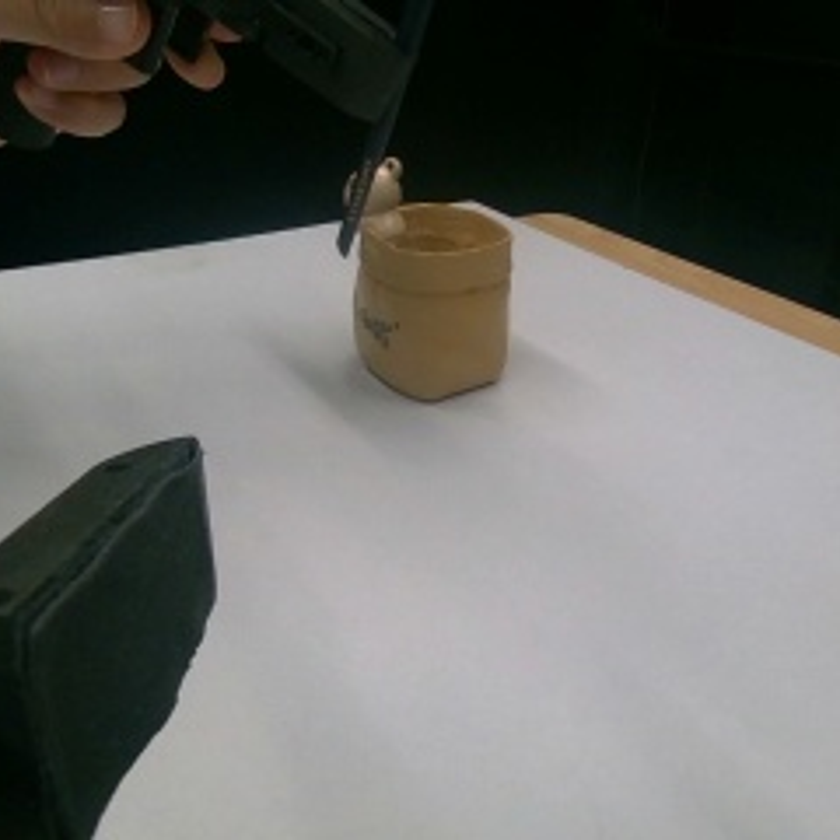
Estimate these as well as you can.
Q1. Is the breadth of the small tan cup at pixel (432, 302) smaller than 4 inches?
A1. Yes

